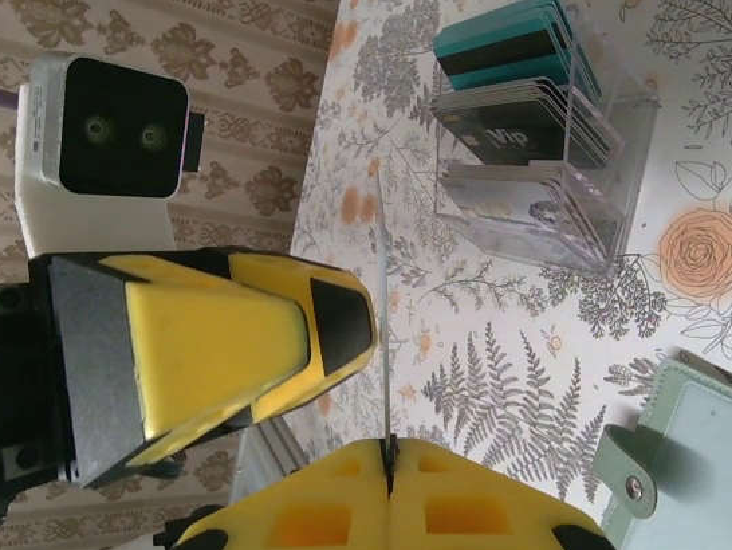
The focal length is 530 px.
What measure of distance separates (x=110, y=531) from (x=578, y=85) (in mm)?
804

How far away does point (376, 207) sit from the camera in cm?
48.5

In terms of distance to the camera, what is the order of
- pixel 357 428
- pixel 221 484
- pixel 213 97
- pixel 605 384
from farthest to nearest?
pixel 221 484 → pixel 213 97 → pixel 357 428 → pixel 605 384

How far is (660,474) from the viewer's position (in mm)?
225

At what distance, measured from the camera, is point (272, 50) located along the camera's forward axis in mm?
663

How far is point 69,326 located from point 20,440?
4.4 centimetres

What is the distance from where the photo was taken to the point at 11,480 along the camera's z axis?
145mm

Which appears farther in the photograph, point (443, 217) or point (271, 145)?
point (271, 145)

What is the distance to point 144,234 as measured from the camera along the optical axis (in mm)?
182

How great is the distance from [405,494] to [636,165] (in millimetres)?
237

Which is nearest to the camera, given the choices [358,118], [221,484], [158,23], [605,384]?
[605,384]

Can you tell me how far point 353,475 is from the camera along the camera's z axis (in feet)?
0.26

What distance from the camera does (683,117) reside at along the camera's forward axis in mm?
236

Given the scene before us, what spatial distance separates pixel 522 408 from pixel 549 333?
49 millimetres

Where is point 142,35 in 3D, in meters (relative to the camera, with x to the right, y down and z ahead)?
(-0.255, -0.274, 0.598)

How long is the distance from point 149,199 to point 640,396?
0.23 metres

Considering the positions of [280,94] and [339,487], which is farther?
[280,94]

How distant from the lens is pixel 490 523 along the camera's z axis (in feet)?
0.23

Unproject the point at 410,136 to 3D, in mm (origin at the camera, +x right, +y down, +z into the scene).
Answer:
(39, -119, 446)

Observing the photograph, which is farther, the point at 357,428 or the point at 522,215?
the point at 357,428

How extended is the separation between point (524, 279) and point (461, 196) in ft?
0.21

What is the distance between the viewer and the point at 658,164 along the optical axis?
0.803ft

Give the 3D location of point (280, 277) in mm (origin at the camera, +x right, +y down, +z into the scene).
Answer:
(-25, 1, 156)
